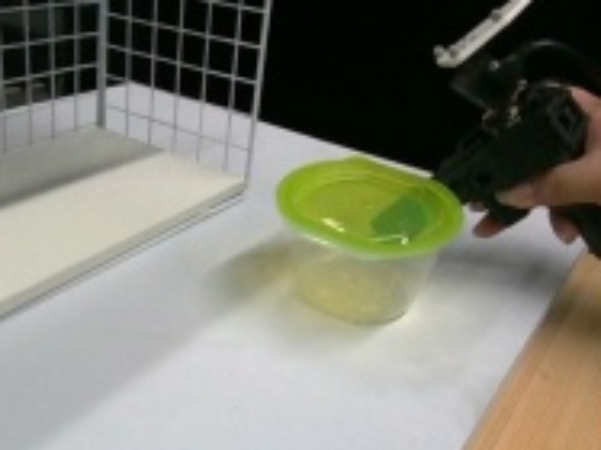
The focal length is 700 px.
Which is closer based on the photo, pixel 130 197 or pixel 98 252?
pixel 98 252

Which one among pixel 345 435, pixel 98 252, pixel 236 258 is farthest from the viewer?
pixel 236 258

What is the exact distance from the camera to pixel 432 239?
39.8 cm

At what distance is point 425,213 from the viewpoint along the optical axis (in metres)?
0.432

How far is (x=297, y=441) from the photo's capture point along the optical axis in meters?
0.311

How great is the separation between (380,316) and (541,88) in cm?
16.1

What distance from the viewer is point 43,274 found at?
1.223 feet

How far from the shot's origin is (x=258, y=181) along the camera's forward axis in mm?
579

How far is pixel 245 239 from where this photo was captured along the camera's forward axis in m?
0.480

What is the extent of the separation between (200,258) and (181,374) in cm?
11.9

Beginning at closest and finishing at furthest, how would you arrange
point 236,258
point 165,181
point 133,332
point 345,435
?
point 345,435
point 133,332
point 236,258
point 165,181

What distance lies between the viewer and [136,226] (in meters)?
0.442

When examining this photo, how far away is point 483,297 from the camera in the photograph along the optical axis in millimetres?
461

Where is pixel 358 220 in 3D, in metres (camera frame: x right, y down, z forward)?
(0.035, -0.003, 0.452)

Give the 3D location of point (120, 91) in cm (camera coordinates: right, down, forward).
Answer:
(-20.0, -14.8, 75.6)

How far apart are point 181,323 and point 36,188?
17.0 cm

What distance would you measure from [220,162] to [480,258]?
22.7 centimetres

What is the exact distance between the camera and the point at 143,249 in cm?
44.0

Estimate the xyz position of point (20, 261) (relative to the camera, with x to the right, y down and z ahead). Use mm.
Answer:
(-160, 21, 382)

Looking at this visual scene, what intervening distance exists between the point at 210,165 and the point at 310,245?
183 millimetres

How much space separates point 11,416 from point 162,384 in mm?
71

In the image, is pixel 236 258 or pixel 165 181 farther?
pixel 165 181
